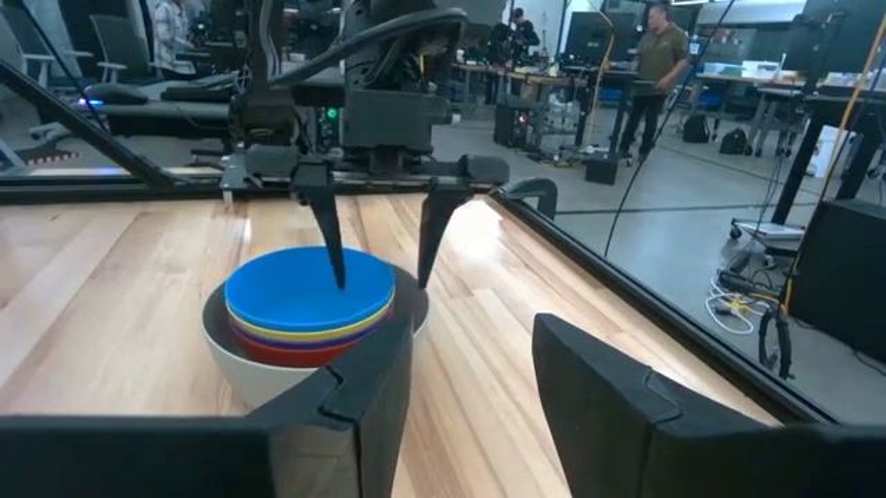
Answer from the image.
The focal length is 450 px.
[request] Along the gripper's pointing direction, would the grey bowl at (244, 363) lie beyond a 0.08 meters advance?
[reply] yes
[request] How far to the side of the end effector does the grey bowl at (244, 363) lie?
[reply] left by 12.5 centimeters
